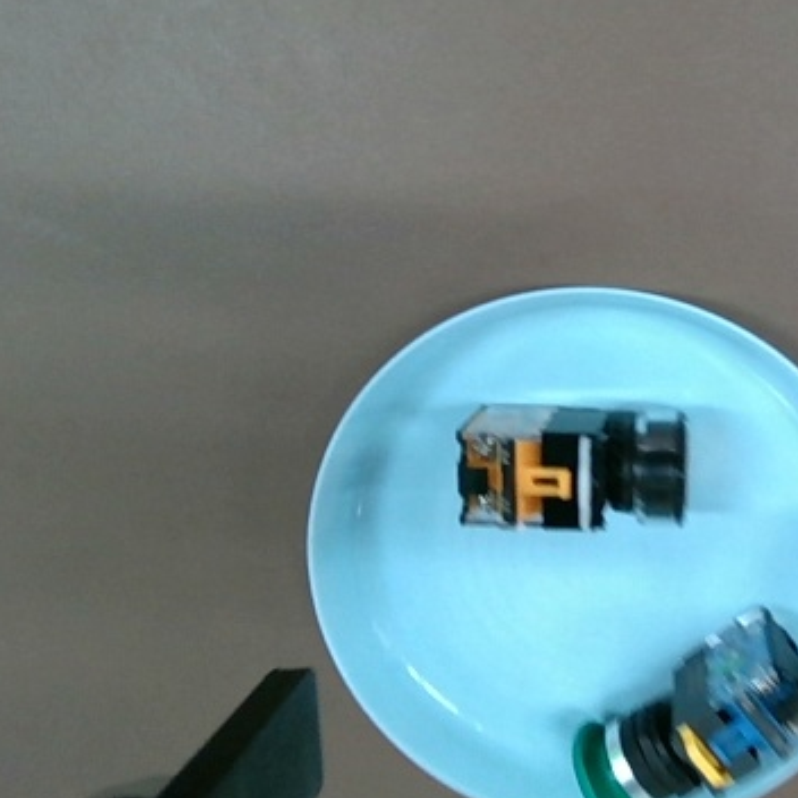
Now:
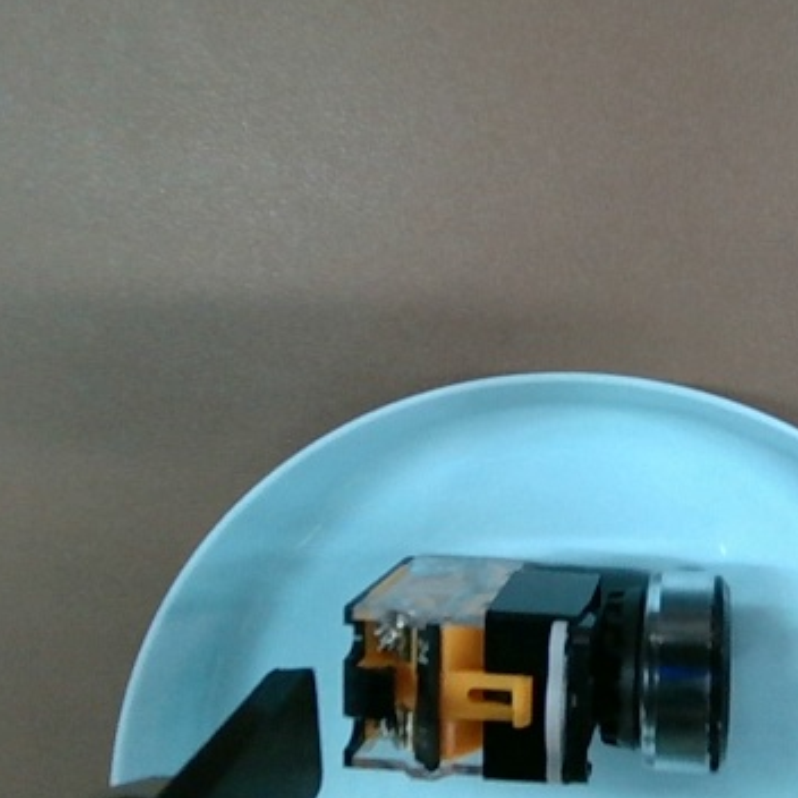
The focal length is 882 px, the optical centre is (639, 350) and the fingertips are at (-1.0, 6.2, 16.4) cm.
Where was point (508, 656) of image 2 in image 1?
[555, 458]
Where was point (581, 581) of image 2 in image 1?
[596, 415]
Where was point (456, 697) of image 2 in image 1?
[525, 482]
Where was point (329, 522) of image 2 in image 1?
[432, 384]
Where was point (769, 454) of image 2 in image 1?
[716, 338]
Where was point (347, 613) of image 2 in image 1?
[458, 435]
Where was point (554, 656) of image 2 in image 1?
[583, 457]
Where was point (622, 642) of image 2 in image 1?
[622, 450]
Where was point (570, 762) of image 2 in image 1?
[594, 519]
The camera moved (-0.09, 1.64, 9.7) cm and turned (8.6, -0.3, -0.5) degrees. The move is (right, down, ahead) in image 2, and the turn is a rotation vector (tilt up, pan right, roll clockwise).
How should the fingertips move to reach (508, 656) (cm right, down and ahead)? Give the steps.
Same point in image 1: (555, 458)
Lens distortion: small
Corrected for the turn = (555, 458) rotated by (-8.6, 0.3, 0.5) degrees = (556, 595)
Parallax in y = 595 − 656 = -61 px
Pixels from centre = 595 − 350 = 245 px
Depth = (focal length × move down − pixels from centre × move ahead) / parallax = (882 × 1.64 − 245 × 9.7) / (-61) = (1446.48 − 2376.5) / (-61) = -930.02 / (-61) = 15.2 cm
Right of the camera = (x − centre x) × depth / focal length = (508 − 639) × 15.2 / 882 = -2.3 cm
Down from the camera = (y − centre y) × depth / focal length = (656 − 350) × 15.2 / 882 = 5.3 cm
Offset = (right, down, depth) − fingertips = (-2.3, 5.3, 15.2) − (-1.0, 6.2, 16.4) = (-1.3, -0.9, -1.2) cm
Between the fingers? maybe
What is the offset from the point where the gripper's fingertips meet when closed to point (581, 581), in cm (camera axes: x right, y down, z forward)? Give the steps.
Same point in image 1: (596, 415)
Lens distortion: small
Corrected for the turn = (596, 415) rotated by (-8.6, 0.3, 0.5) degrees = (599, 550)
Parallax in y = 550 − 581 = -31 px
Pixels from centre = 550 − 350 = 200 px
Depth = (focal length × move down − pixels from centre × move ahead) / parallax = (882 × 1.64 − 200 × 9.7) / (-31) = (1446.48 − 1940) / (-31) = -493.52 / (-31) = 15.9 cm
Right of the camera = (x − centre x) × depth / focal length = (581 − 639) × 15.9 / 882 = -1.0 cm
Down from the camera = (y − centre y) × depth / focal length = (581 − 350) × 15.9 / 882 = 4.2 cm
Offset = (right, down, depth) − fingertips = (-1.0, 4.2, 15.9) − (-1.0, 6.2, 16.4) = (0.0, -2.0, -0.5) cm
Between the fingers? no
